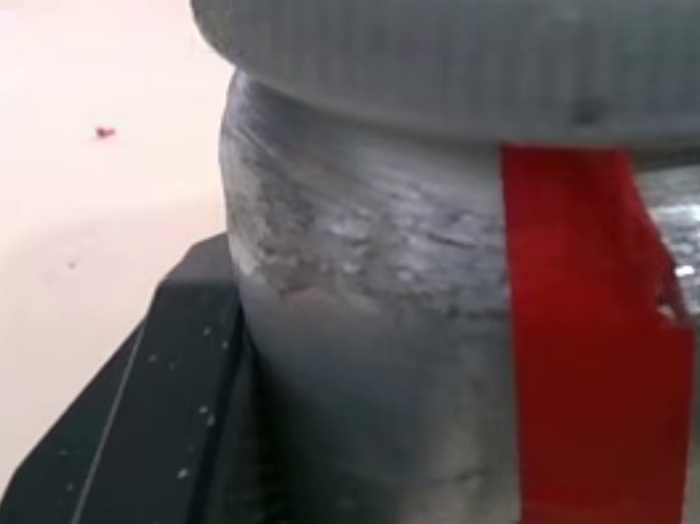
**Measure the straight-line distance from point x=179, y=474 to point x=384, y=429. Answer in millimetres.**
12 mm

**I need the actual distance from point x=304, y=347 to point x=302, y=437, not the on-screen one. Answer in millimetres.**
8 mm

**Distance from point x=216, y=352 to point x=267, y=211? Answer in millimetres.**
11 mm

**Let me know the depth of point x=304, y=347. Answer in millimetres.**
67 mm

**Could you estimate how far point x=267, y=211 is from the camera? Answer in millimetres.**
66 mm

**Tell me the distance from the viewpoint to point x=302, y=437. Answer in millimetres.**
72 mm

